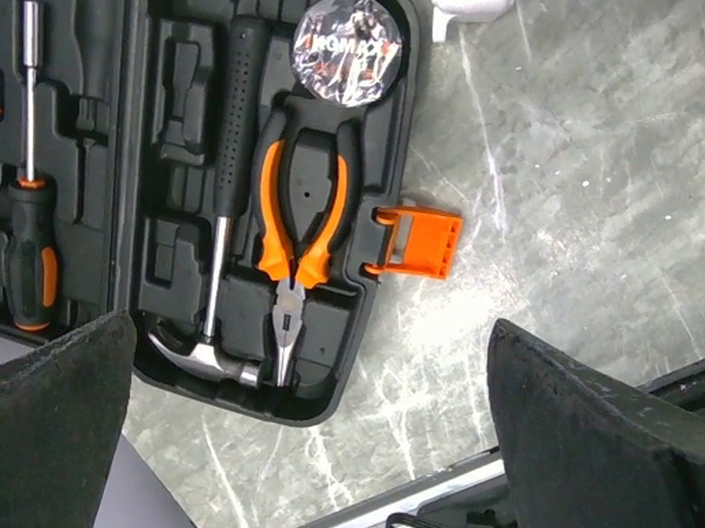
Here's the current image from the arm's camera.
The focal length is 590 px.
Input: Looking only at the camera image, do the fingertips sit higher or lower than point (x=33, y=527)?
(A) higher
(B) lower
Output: A
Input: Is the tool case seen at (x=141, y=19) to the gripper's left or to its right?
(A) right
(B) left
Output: B
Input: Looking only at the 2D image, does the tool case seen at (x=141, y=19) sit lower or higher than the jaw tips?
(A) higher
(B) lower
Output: A
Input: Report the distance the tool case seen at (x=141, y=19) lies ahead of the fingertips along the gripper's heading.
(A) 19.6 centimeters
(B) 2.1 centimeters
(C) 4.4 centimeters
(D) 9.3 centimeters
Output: A
